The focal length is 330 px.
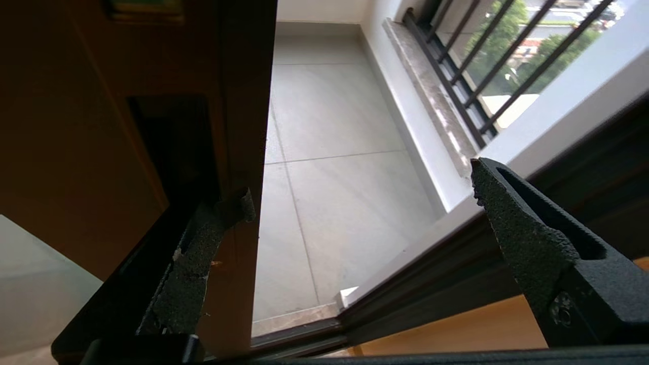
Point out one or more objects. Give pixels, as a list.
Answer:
- stile (243, 101)

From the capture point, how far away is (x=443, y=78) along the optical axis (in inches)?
56.36

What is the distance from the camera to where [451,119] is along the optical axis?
4.446 ft

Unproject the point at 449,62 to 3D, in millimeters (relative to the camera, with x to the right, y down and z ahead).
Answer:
(548, -542, 1444)

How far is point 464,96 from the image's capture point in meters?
1.396

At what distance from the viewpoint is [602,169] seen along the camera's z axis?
1.014 feet

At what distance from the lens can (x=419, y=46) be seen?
1523 millimetres

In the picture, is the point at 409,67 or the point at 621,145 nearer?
the point at 621,145

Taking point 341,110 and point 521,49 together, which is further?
point 341,110

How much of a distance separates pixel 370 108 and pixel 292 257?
0.863m

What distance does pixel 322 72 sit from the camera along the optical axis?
1.679 m

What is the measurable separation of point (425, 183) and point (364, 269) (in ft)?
1.698

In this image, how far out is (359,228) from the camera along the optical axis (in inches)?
52.78

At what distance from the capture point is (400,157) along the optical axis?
5.112 feet

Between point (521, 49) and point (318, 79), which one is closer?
point (521, 49)

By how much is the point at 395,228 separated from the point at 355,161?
13.75 inches

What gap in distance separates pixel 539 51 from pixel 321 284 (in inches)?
43.28

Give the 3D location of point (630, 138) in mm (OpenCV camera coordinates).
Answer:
(267, -40, 283)
